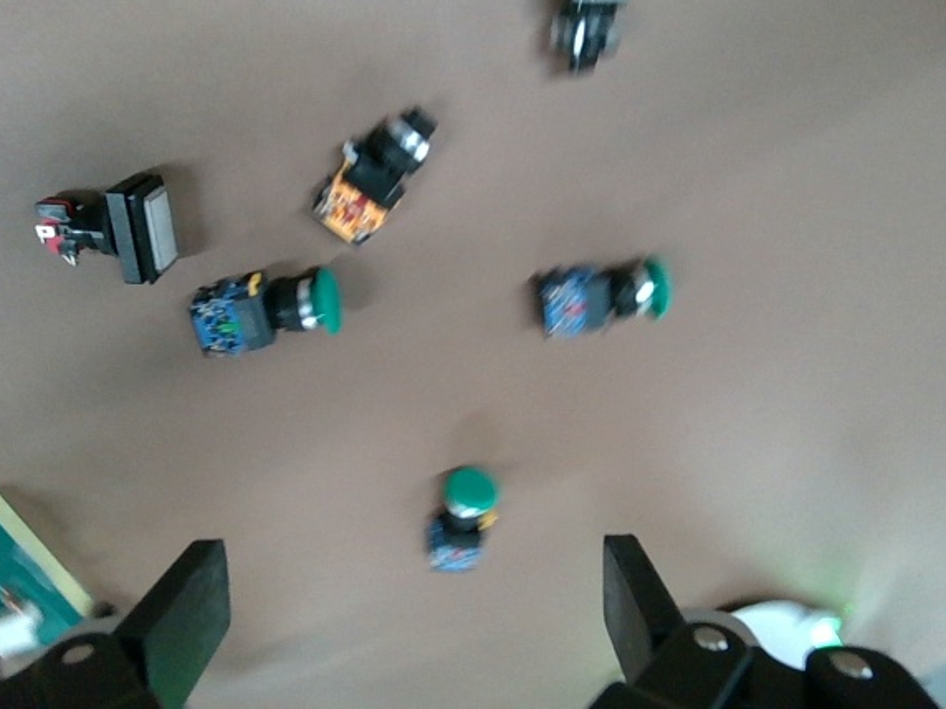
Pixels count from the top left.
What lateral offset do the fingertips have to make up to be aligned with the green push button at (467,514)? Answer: 1.9 centimeters right, approximately.
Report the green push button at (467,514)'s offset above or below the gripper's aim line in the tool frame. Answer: Go 11.2 centimeters down.
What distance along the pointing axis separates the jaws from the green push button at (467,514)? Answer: About 27.1 centimeters, forward only.
